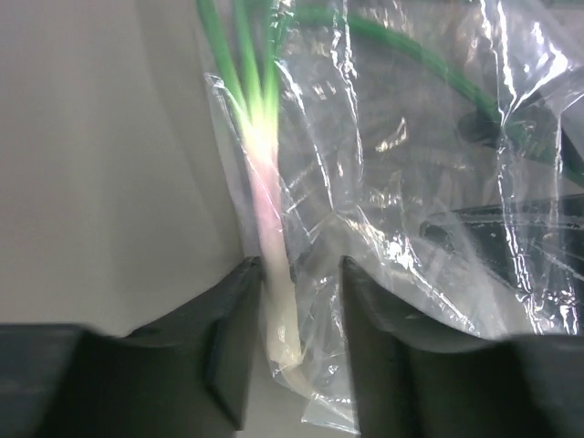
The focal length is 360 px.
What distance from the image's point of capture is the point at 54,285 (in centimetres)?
13.9

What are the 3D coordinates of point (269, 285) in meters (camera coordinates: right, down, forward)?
(-0.012, 0.029, 0.157)

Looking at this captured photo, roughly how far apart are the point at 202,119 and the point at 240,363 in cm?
10.2

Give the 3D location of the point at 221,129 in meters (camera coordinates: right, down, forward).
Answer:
(-0.033, -0.039, 0.155)

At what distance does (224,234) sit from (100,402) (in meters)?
0.118

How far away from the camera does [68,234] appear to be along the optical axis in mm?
141

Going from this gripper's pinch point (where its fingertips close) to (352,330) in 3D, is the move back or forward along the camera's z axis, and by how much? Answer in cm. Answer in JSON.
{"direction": "back", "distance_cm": 4.1}

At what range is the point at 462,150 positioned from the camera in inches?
7.24

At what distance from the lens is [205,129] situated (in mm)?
154

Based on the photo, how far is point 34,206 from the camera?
138mm

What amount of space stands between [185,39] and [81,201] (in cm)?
8.1

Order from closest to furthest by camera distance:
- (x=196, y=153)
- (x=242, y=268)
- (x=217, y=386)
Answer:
1. (x=217, y=386)
2. (x=242, y=268)
3. (x=196, y=153)

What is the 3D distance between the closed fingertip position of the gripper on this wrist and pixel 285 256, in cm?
1.0

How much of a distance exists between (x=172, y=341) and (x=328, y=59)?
148 mm

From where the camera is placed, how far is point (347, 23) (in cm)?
17.0

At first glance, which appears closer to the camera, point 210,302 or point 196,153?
point 210,302

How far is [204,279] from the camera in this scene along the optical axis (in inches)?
6.03

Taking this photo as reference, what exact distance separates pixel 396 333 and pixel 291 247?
91 mm

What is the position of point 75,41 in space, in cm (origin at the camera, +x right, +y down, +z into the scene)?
(-8.9, -7.2, 14.2)

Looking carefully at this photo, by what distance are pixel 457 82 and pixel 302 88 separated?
0.271 ft

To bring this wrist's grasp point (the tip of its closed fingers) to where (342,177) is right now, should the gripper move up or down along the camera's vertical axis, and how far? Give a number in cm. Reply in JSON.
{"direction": "up", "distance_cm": 3.9}

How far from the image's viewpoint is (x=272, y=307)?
15.7cm

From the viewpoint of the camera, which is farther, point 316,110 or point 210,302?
point 316,110

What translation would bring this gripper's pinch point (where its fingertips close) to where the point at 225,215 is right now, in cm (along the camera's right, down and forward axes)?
(-3.2, -2.1, 0.7)

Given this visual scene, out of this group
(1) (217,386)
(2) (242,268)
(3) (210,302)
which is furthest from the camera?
(2) (242,268)

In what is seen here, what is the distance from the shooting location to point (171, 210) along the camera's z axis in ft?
0.493
